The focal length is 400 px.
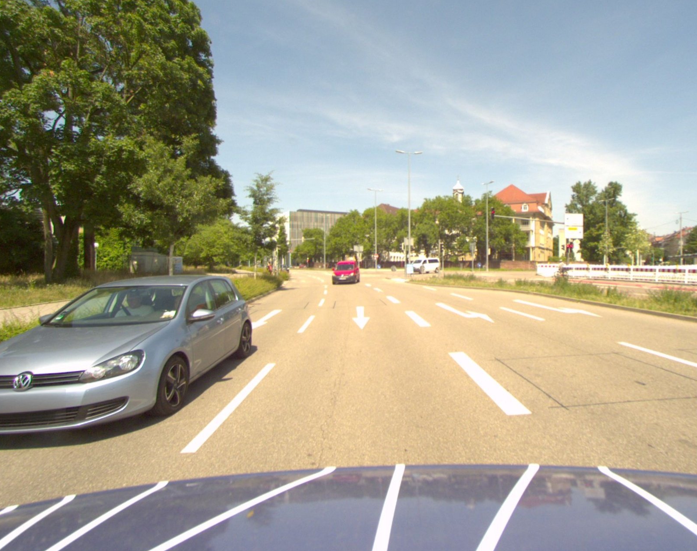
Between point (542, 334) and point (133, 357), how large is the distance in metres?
7.75

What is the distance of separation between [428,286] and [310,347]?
17982 mm

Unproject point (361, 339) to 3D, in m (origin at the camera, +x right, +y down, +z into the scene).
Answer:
(0.35, 1.42, 8.90)

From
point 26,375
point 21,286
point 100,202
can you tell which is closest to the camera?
point 26,375

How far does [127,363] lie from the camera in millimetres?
4161

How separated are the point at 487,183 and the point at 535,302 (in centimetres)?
4222

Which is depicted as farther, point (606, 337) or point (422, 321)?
point (422, 321)

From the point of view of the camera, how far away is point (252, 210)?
23.5 m

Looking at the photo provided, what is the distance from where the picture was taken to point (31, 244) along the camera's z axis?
28643 millimetres

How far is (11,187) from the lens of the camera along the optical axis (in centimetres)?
1920

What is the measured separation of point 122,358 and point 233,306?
2.73 metres

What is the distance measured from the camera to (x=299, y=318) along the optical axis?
42.9 feet

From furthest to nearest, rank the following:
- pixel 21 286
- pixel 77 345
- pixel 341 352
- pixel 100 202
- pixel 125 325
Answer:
pixel 21 286
pixel 100 202
pixel 341 352
pixel 125 325
pixel 77 345

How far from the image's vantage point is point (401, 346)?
8.03 m

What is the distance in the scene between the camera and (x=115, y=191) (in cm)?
1940

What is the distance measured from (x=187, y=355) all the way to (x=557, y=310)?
11.3 metres

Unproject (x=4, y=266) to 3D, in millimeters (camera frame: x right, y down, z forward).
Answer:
(-21339, -612, 28230)

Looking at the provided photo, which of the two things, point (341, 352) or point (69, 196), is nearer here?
point (341, 352)

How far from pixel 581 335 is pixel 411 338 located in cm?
375

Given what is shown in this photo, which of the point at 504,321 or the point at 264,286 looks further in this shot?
the point at 264,286

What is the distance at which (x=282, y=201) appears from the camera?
2359 centimetres

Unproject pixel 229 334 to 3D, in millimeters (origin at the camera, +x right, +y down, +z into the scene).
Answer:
(-1752, 898, 6387)

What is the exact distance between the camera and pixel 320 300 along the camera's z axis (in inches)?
740
